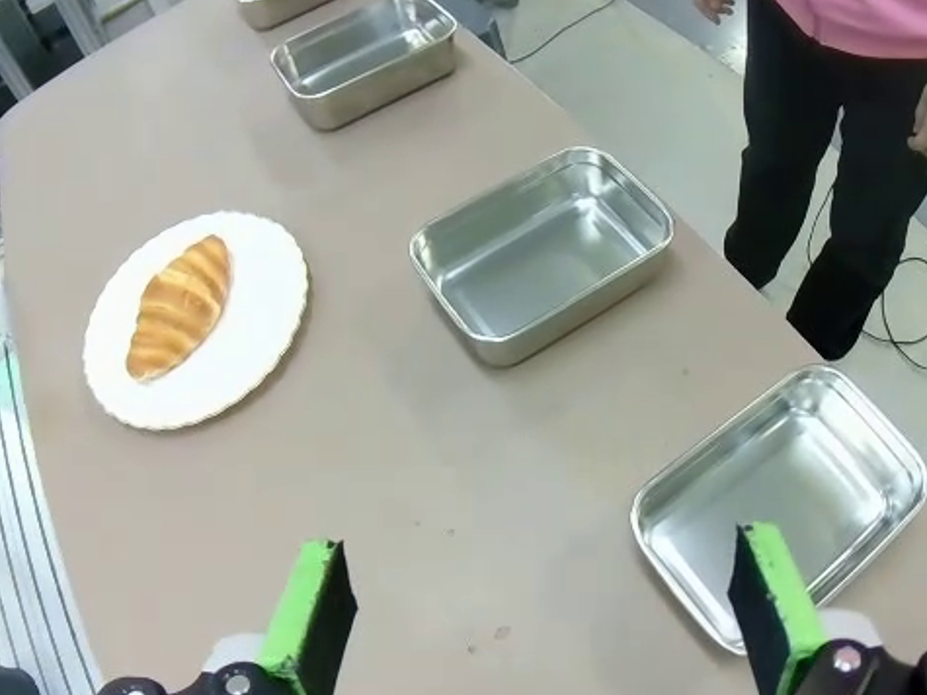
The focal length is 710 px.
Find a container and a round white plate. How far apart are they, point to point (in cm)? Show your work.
Container: pixel (527, 262), depth ≈ 57.9 cm
Round white plate: pixel (244, 346), depth ≈ 56.0 cm
Gap across the image ≈ 24.5 cm
Depth gap = 57.9 - 56.0 = 1.9 cm
Straight-line distance = √(gap across the image² + depth gap²) = √(24.5² + 1.9²) = 24.6 cm
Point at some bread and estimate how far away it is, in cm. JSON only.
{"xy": [184, 297], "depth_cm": 55.3}
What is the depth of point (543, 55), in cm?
212.7
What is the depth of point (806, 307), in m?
1.308
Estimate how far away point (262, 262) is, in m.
0.603
